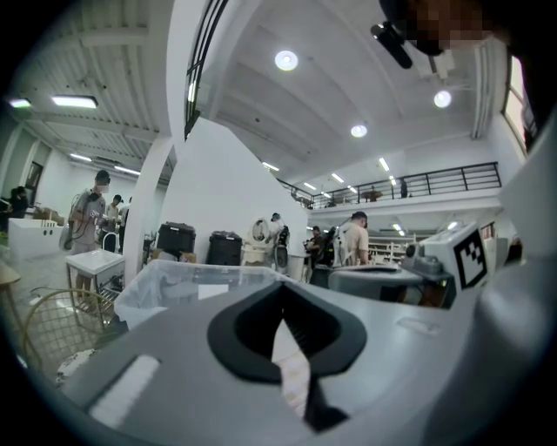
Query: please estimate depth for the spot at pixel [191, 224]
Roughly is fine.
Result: 2.4 m
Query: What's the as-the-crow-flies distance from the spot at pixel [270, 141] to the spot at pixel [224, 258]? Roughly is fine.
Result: 6.3 m
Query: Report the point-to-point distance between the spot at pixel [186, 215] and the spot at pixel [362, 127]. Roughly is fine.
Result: 5.6 m
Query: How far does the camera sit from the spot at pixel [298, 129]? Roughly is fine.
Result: 5.3 m
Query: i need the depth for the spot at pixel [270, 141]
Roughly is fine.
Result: 6.3 m
